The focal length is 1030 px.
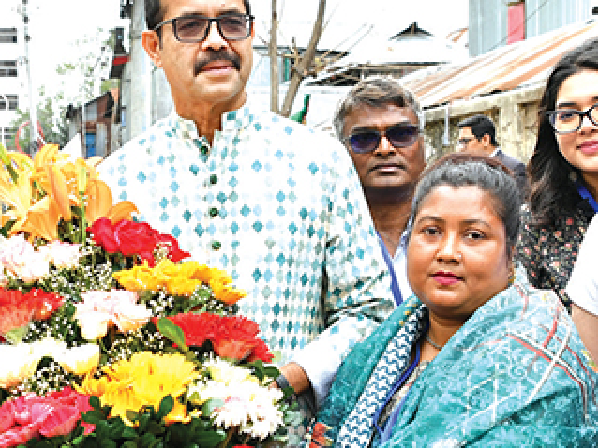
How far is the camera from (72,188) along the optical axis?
7.71ft

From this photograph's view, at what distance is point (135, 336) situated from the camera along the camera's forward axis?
2077 mm

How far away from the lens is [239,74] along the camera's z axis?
8.82ft

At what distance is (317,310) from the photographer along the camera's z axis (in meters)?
2.73

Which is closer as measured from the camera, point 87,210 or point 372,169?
point 87,210

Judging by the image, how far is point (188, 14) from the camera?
2639 mm

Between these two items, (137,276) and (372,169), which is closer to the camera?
(137,276)

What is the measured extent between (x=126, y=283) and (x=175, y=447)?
1.25 ft

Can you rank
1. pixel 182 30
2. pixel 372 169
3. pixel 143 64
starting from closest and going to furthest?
pixel 182 30
pixel 372 169
pixel 143 64

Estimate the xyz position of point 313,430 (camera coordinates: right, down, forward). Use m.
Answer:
(0.04, 0.49, 2.42)

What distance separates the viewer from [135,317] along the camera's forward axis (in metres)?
2.06

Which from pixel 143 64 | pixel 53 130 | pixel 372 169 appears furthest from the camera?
pixel 53 130

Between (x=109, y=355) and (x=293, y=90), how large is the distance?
8.32 meters

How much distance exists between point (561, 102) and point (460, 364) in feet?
4.40

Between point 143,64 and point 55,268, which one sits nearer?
point 55,268

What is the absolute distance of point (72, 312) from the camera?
6.86 feet

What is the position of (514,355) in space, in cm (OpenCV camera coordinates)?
(44, 27, 214)

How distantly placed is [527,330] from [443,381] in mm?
205

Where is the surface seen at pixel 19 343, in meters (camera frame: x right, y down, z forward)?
(-0.56, 0.24, 2.04)

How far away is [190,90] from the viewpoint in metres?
2.67

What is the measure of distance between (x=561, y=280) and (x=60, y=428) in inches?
71.9

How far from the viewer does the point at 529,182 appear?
3.36 metres

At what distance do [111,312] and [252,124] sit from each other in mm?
845
